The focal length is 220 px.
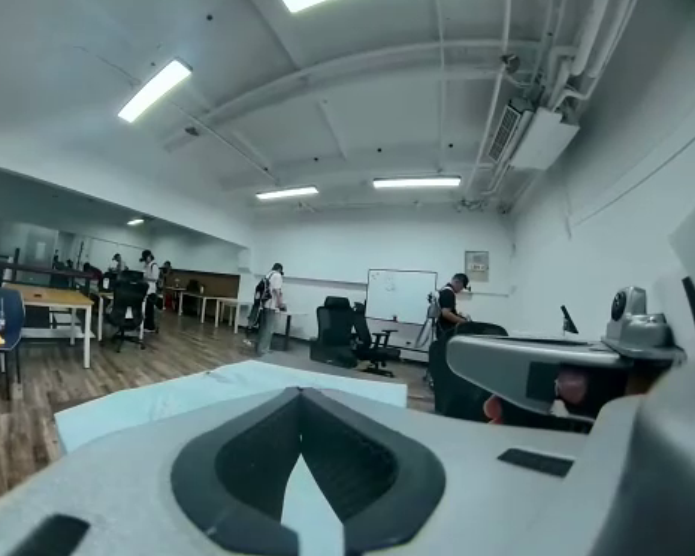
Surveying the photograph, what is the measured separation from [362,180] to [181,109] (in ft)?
10.089

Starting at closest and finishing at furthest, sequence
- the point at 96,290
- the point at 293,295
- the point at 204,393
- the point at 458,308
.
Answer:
the point at 204,393, the point at 96,290, the point at 458,308, the point at 293,295

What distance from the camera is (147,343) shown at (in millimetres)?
2625

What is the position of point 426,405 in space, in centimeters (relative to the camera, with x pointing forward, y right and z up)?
(252.6, 99.3, -150.5)

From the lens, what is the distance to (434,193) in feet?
13.330

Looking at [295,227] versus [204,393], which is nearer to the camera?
[204,393]

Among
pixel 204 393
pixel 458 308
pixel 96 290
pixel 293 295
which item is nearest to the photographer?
pixel 204 393

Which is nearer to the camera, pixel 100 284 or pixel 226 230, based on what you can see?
pixel 100 284

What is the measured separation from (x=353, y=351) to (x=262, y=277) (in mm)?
3420

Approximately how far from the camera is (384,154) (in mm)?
3406

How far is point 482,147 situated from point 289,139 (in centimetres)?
268.2

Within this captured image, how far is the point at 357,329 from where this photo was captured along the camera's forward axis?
3.297m

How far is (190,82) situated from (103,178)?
1.929 meters

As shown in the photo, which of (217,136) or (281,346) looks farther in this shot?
(281,346)

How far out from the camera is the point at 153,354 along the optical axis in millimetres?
2307

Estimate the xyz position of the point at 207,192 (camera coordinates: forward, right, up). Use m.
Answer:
(3.943, -2.852, 1.835)

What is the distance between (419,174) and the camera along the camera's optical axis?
11.189ft

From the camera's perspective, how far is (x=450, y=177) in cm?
292.7

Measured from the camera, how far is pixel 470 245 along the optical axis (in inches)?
166.12

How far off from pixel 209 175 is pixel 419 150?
158.68 inches

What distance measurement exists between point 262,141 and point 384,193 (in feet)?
7.914

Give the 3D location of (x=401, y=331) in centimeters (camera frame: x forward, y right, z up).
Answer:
(424.0, 101.8, -98.2)

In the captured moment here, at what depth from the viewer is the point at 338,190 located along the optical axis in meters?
4.504
